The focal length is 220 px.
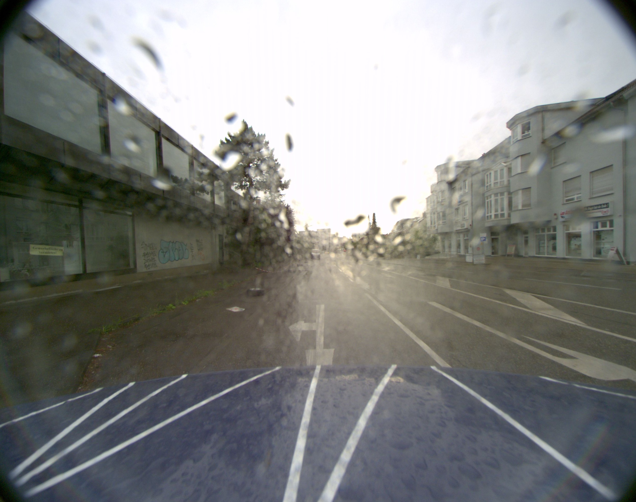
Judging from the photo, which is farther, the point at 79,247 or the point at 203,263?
the point at 203,263

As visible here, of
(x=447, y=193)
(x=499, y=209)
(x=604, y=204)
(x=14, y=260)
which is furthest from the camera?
(x=447, y=193)

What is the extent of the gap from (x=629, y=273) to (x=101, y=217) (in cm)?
2482

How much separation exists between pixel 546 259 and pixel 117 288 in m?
28.2

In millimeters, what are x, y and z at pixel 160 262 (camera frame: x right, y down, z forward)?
(-8208, 484, 11547)

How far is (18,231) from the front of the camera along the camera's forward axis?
6.34m

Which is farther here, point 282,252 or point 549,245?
point 282,252

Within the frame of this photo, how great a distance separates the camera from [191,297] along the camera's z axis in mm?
7808

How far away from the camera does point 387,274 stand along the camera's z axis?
14.4 meters

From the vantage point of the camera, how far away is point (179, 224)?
13206 millimetres

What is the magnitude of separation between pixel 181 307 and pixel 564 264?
72.3 ft

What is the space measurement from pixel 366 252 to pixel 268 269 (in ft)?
164

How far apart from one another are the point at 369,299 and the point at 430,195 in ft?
99.3

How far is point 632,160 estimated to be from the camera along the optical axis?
1234cm

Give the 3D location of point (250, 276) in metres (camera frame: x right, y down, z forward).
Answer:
(-4.51, 1.48, 14.64)

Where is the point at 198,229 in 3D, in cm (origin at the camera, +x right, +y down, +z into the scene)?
(-824, -167, 1523)

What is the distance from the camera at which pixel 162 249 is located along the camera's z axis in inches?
462

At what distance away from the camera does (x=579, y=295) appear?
22.9ft

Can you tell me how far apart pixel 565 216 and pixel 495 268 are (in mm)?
6566

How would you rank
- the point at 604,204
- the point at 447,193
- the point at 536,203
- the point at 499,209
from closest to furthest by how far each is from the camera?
the point at 604,204 < the point at 536,203 < the point at 499,209 < the point at 447,193

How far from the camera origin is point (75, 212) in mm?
7676

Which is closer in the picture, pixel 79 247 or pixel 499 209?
pixel 79 247

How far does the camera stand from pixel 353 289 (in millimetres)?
9688
